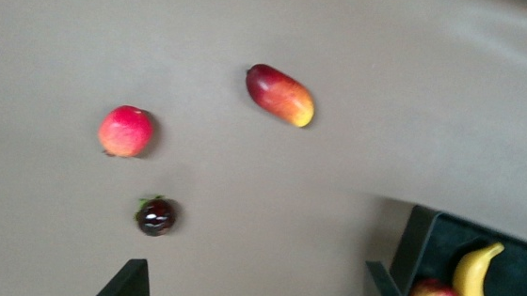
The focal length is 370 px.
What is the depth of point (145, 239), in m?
0.61
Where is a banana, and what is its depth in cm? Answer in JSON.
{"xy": [471, 270], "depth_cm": 57.1}
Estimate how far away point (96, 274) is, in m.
0.62
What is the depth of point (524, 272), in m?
0.60
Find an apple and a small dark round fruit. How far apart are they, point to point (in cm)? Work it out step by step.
Apple: at (126, 129), depth ≈ 53.9 cm
Small dark round fruit: at (155, 217), depth ≈ 56.2 cm
Gap across the image ≈ 14.0 cm
Depth gap = 56.2 - 53.9 = 2.3 cm
Distance = √(gap across the image² + depth gap²) = √(14.0² + 2.3²) = 14.2 cm
